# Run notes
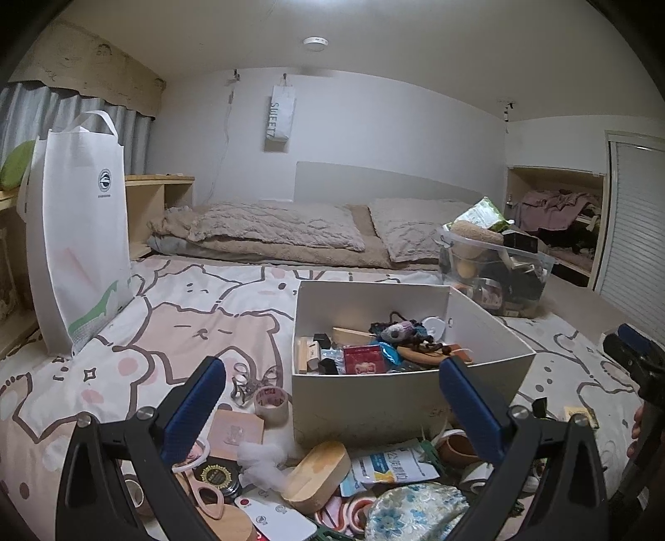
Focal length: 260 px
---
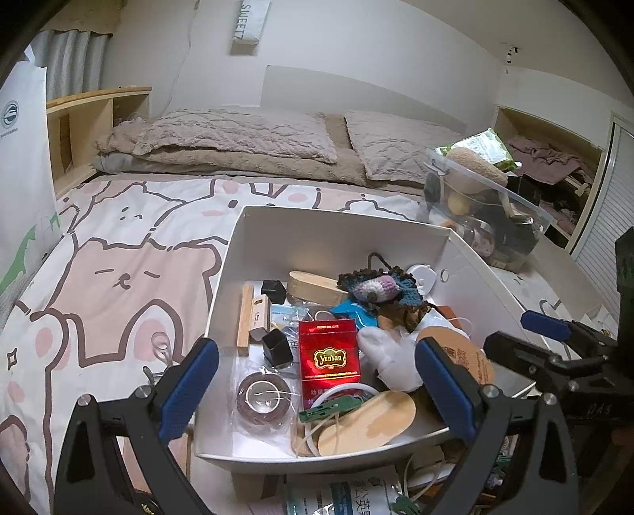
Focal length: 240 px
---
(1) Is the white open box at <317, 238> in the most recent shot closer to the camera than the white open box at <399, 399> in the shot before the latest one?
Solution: Nope.
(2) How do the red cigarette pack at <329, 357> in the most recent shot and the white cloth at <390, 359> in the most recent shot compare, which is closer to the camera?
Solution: white cloth
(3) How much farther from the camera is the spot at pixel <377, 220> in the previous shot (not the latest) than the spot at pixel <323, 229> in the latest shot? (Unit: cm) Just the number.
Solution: 83.2
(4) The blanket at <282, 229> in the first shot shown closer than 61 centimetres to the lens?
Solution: Nope.
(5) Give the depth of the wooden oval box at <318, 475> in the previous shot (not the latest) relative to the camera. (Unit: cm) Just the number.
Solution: 18.5
